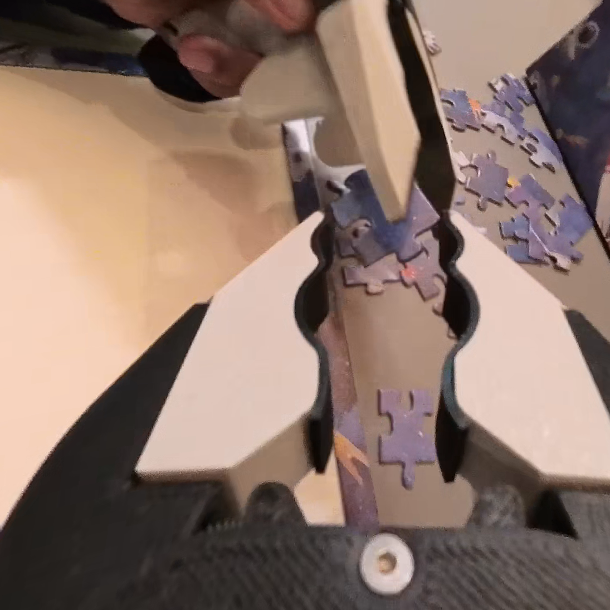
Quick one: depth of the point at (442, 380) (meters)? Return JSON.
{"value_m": 0.224}

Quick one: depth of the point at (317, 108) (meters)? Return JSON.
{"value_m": 0.140}

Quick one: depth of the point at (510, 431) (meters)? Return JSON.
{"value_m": 0.066}

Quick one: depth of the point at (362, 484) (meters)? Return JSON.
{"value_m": 0.201}

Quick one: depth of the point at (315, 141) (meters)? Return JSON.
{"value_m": 0.203}

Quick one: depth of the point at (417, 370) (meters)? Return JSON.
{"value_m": 0.222}

